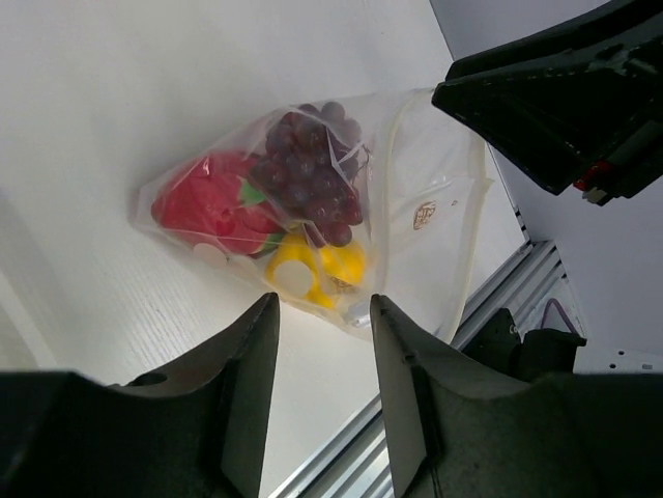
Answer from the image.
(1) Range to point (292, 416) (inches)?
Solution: around 16.5 in
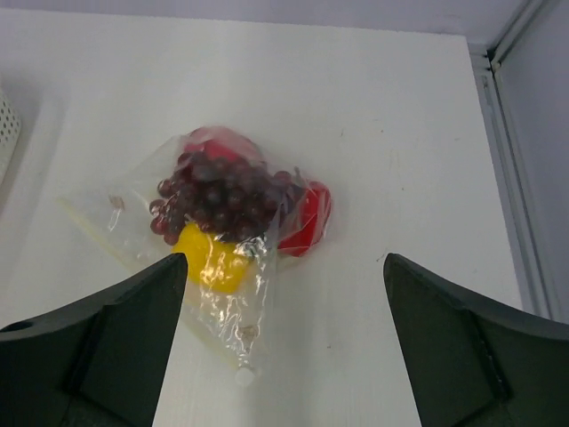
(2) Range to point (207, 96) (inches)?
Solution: around 20.7 in
